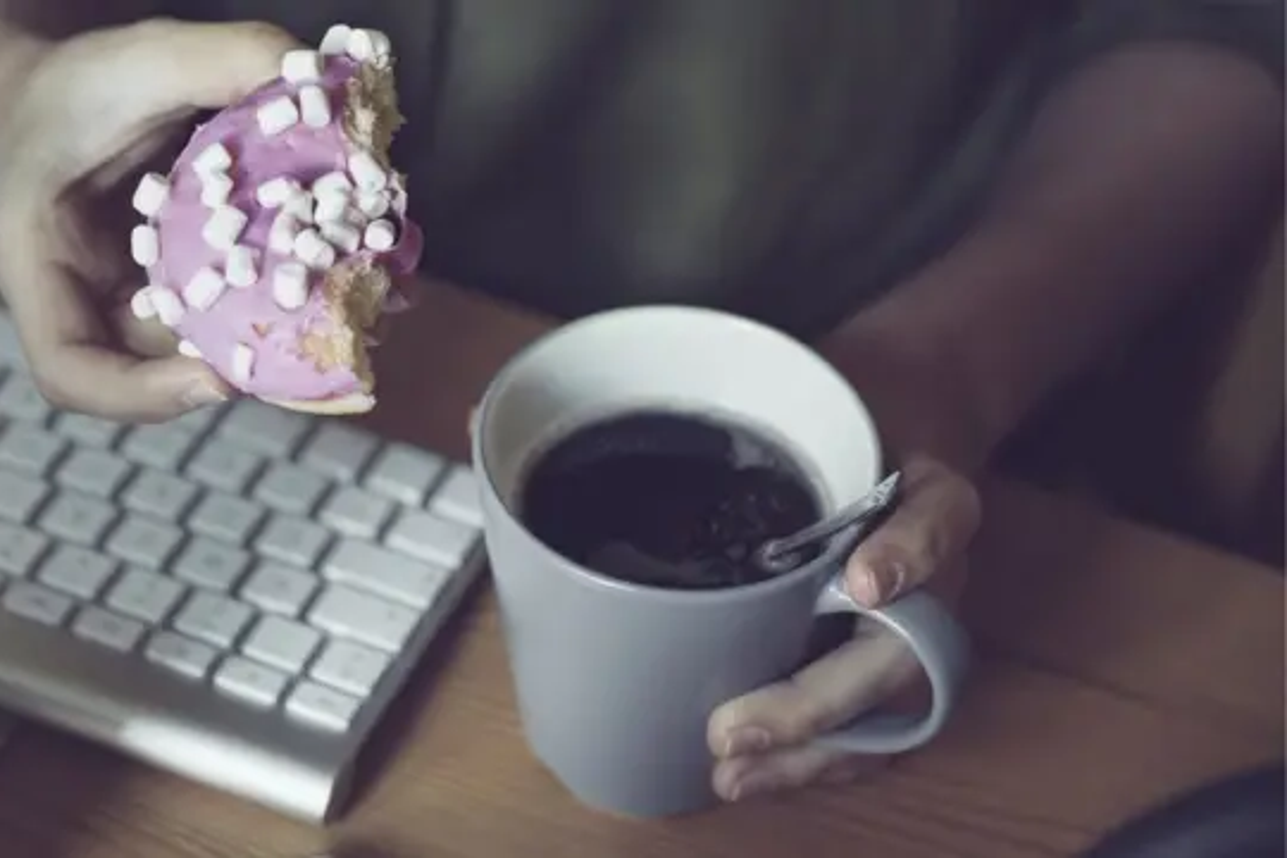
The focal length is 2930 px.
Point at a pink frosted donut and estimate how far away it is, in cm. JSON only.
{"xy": [287, 232], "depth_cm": 61.1}
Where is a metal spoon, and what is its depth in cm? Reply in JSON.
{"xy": [825, 527], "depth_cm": 68.0}
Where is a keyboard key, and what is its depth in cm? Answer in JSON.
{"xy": [384, 573], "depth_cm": 75.8}
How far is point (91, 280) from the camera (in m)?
0.719
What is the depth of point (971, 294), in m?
0.908
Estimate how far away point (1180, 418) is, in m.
1.000
